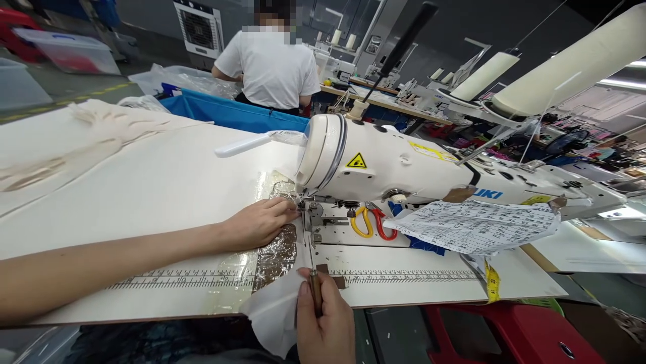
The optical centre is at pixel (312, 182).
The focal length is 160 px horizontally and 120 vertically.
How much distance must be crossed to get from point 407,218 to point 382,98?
1637 mm

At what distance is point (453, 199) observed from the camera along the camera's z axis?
200mm

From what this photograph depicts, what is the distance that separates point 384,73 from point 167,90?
865 millimetres

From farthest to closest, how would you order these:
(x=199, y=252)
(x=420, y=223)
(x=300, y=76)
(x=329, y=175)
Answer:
(x=300, y=76)
(x=420, y=223)
(x=199, y=252)
(x=329, y=175)

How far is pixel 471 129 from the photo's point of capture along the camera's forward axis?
3.40 meters

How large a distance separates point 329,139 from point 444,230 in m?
0.29

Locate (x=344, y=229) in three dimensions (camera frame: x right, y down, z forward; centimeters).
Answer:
(6.7, 13.1, 33.6)

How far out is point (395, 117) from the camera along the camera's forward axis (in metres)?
1.75

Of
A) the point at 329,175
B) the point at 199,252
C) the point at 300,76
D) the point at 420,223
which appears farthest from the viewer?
the point at 300,76

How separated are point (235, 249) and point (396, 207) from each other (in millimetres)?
380

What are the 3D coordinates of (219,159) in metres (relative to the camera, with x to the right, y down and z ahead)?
(-0.221, -0.070, 0.378)

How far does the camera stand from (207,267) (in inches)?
8.87

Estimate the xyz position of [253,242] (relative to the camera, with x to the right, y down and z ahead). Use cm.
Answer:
(-8.9, 11.9, 24.0)

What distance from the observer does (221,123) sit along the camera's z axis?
70.7cm

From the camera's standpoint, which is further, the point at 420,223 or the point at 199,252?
the point at 420,223

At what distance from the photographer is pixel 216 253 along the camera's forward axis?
8.77 inches

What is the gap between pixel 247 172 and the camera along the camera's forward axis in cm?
37.5

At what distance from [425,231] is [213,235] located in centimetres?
34.7

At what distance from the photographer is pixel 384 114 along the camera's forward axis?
1.79 meters

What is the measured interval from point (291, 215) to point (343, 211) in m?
0.13

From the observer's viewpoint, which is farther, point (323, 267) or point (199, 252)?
point (323, 267)

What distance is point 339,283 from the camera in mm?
255
